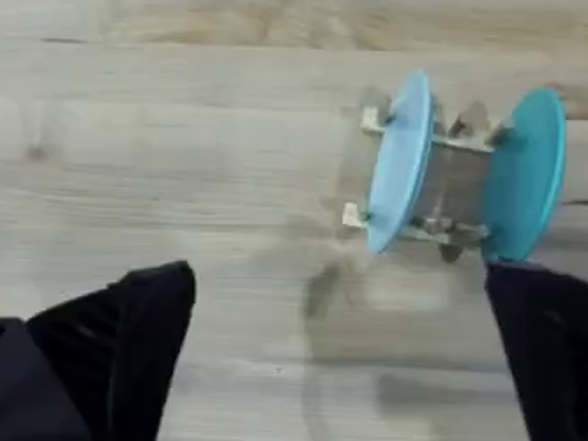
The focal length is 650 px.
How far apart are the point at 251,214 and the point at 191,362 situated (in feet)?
0.372

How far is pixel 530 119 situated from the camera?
38.2 centimetres

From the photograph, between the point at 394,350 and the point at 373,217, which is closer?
the point at 373,217

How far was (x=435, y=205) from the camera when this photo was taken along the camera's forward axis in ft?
1.479

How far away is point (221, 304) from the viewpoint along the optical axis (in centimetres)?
46.2

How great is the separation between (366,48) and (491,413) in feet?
0.896

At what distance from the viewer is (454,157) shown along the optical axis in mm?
452

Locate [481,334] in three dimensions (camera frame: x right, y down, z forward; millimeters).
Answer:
(130, 79, 441)

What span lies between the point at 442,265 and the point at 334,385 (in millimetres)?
113

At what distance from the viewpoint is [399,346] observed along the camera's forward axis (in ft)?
1.465

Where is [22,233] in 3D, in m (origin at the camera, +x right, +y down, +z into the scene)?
(-0.196, 0.010, 0.482)

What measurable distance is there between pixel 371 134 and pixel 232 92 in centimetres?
10.6

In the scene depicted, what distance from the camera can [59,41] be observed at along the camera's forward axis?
49.1cm

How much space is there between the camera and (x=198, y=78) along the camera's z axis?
0.477 m

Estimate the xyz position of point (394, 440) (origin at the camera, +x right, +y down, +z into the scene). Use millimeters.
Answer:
(70, 153, 442)

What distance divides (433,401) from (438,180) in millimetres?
154

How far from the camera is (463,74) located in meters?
0.457

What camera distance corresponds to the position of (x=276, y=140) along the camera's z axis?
1.534 feet

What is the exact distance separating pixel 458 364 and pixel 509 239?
0.367 feet

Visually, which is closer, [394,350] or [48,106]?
[394,350]

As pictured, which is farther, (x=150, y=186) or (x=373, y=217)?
(x=150, y=186)

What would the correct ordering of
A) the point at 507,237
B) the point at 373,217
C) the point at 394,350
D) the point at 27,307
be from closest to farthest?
the point at 507,237 → the point at 373,217 → the point at 394,350 → the point at 27,307

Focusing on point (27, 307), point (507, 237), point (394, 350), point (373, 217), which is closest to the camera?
point (507, 237)
